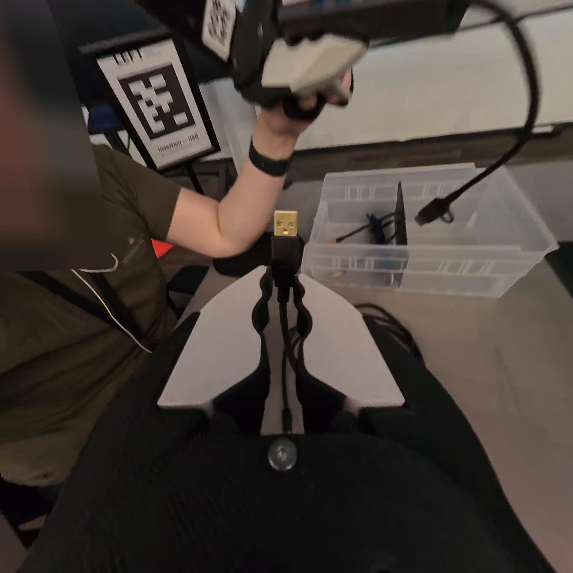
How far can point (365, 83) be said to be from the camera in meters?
2.15

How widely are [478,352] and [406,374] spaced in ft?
1.02

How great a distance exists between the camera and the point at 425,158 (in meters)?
2.18

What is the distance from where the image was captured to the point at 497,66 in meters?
1.91

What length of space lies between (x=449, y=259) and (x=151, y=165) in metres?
0.89

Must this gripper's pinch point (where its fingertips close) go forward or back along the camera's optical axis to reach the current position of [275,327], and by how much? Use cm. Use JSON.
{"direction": "forward", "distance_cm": 23.2}

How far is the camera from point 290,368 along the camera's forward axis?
1.083ft

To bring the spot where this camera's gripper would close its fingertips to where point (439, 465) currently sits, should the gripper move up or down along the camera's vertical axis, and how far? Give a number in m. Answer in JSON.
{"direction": "down", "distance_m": 0.045}

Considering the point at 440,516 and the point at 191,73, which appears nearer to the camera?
the point at 440,516

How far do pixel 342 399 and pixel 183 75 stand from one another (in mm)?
945

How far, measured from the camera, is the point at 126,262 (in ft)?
1.24

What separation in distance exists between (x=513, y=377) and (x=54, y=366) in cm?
54.7

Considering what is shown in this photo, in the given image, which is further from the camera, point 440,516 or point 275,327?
point 275,327

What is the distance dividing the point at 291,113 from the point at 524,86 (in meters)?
3.01

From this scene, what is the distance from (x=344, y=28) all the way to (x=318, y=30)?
0.02 m

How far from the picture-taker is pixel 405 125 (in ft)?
7.60

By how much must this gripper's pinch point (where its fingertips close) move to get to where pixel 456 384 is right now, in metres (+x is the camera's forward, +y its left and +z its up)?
(0.135, -0.199, -0.121)

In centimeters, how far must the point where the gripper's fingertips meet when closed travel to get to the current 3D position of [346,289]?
27.5

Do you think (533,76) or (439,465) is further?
(533,76)

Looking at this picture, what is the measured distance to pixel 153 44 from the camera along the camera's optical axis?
0.62m

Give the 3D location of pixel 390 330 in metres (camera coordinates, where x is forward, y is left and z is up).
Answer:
(0.340, -0.147, -0.062)

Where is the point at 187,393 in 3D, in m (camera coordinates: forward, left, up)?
(0.066, 0.027, -0.029)

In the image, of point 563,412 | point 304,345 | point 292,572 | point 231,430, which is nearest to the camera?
point 292,572

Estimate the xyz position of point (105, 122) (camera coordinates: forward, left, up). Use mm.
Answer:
(1339, 1010, 913)

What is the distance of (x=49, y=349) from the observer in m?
0.29

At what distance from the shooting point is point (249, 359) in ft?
0.25

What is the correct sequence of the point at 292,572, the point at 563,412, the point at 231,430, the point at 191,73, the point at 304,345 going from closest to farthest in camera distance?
the point at 292,572 → the point at 231,430 → the point at 304,345 → the point at 563,412 → the point at 191,73
